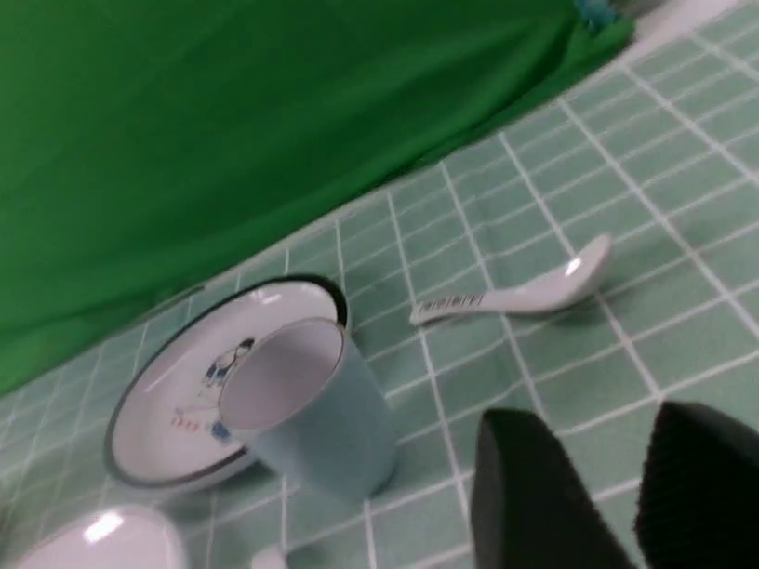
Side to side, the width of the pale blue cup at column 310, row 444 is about 8.9 cm.
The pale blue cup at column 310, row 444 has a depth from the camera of 38.6 cm.
